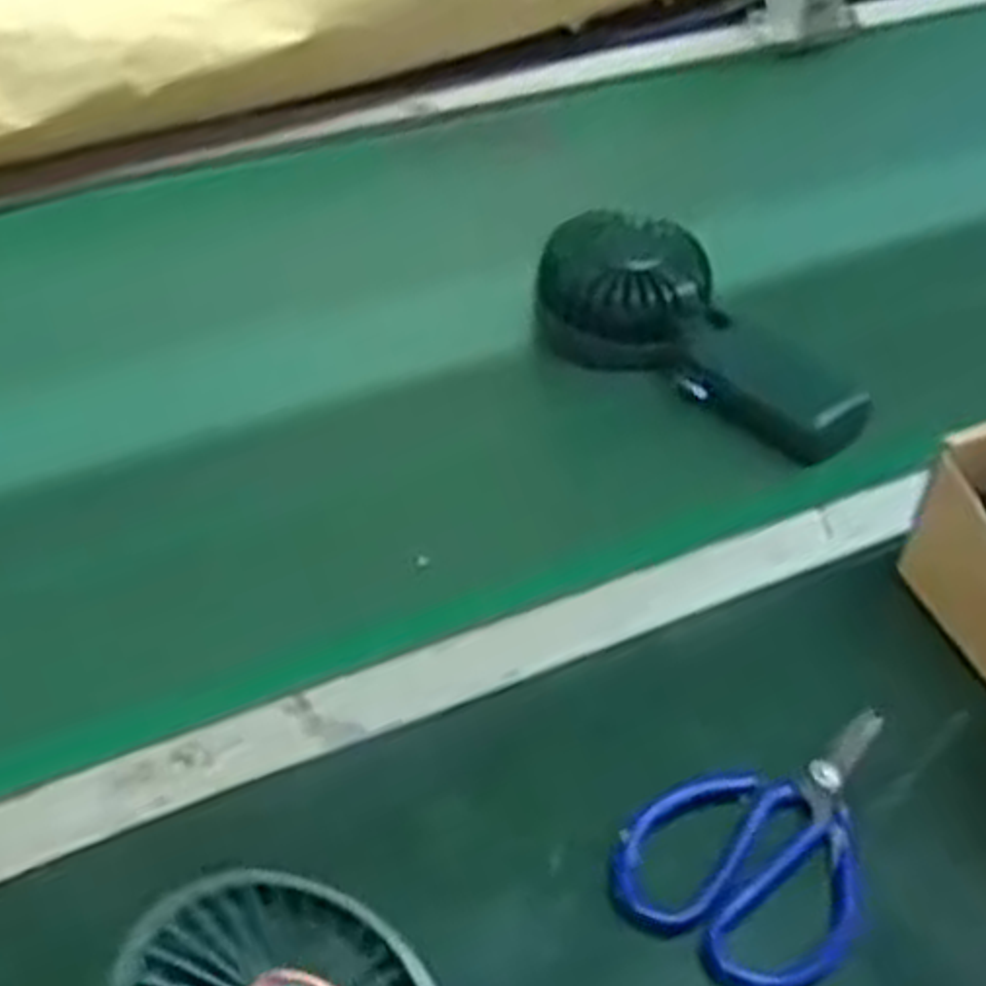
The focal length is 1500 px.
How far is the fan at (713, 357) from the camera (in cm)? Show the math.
Endpoints: (538, 260), (871, 409)
Actual span: about 17.6 cm
Span in the image = sqrt((871 - 538)^2 + (409 - 260)^2) = 365 px
Depth = focal length * actual span / span in the image = 1500 * 17.6 / 365 = 72.3 cm
